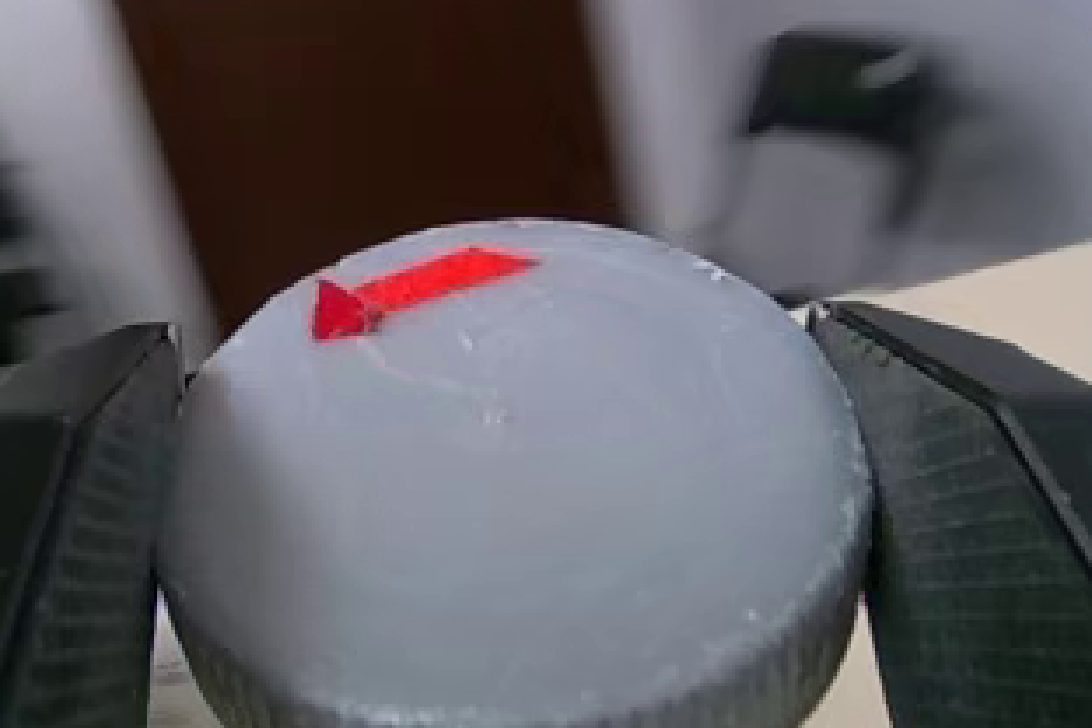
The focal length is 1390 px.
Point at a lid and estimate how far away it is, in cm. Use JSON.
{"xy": [516, 512], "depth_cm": 8.8}
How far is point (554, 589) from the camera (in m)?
0.083
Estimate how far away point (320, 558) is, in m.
0.088
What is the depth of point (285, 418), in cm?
9.8
